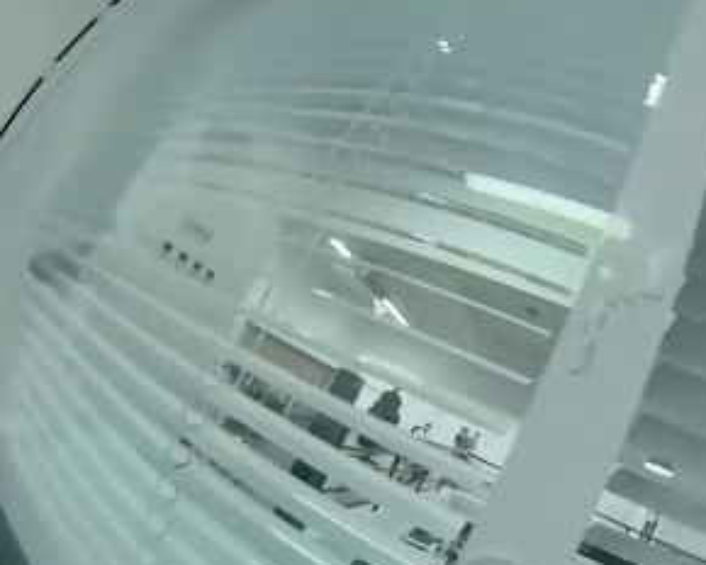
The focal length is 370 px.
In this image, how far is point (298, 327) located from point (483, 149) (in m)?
0.143

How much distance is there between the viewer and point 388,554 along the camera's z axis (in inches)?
4.76

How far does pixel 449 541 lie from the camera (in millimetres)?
110

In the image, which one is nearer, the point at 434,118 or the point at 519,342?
the point at 519,342

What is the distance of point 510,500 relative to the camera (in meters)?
0.091

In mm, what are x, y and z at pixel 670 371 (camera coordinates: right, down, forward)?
(118, 27, 102)

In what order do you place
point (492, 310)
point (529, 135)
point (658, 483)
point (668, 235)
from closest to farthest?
point (658, 483)
point (668, 235)
point (492, 310)
point (529, 135)

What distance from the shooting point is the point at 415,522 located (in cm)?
12.1

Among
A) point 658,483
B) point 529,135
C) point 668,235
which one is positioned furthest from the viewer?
point 529,135

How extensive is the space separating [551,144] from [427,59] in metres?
0.137

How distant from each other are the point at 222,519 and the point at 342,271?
0.464 feet

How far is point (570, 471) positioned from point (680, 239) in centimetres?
10.3

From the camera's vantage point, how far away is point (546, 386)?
102mm

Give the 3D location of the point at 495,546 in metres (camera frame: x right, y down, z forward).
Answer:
(0.039, 0.078, 0.085)

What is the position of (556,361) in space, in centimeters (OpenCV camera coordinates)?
(6.4, 2.3, 10.5)

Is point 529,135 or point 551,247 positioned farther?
point 529,135

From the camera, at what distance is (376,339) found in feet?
0.568

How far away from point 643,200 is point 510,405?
0.333 feet

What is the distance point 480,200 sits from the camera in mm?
193

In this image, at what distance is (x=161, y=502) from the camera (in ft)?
0.616

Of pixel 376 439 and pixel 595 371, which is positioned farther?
pixel 376 439

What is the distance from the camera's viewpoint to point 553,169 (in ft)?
0.603

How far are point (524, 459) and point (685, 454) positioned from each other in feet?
0.223
